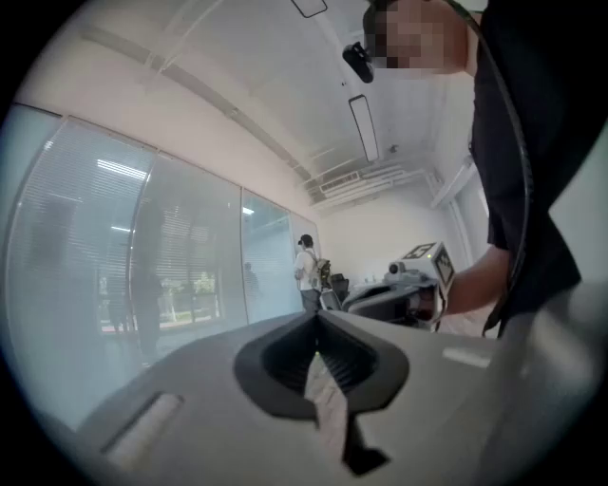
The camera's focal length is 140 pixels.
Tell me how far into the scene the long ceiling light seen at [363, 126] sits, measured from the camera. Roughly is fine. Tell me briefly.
143 cm, roughly.
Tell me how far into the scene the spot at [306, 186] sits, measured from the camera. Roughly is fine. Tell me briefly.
337 cm, roughly.
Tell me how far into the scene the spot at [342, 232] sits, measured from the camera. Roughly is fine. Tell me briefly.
330 cm, roughly.
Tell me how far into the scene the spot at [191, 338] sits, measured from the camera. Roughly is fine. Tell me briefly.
80 cm, roughly.
